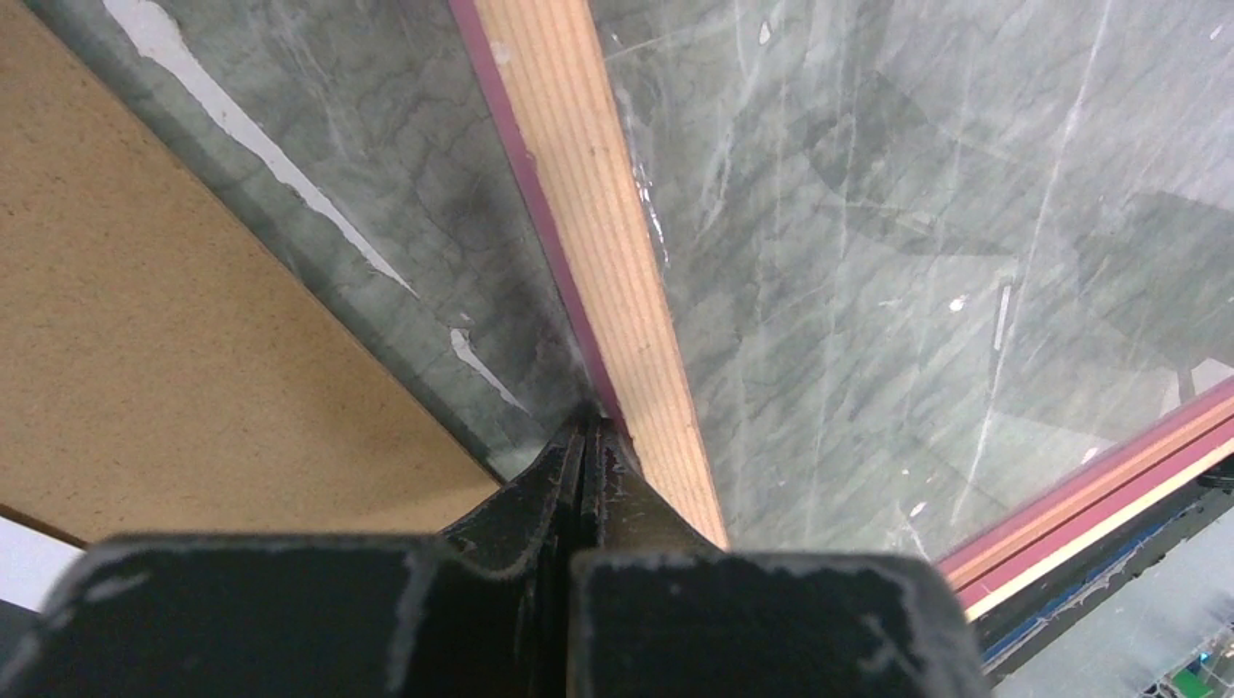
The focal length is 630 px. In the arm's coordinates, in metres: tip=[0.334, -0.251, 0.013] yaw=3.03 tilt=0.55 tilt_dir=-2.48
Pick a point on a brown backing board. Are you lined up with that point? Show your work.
Brown backing board: at (202, 413)
Going straight down, the gripper lands at: (588, 425)
Error right in the image ≈ -0.073 m
Error up in the image ≈ 0.025 m
Image right, in the arm's axes = (cos(yaw), sin(yaw)) = (cos(3.03), sin(3.03)) = (-0.994, 0.111)
Image up, in the arm's axes = (-sin(yaw), cos(yaw)) = (-0.111, -0.994)
Move = error right · image right + error up · image up = -0.073 · (-0.994, 0.111) + 0.025 · (-0.111, -0.994) = (0.070, -0.033) m
Goal = tip + move = (0.334, -0.251) + (0.070, -0.033) = (0.404, -0.284) m
Distance to move = √(0.070² + (-0.033)²) = 0.077 m
Lined up (within 0.02 m)? 0.077 ≥ 0.02, so no
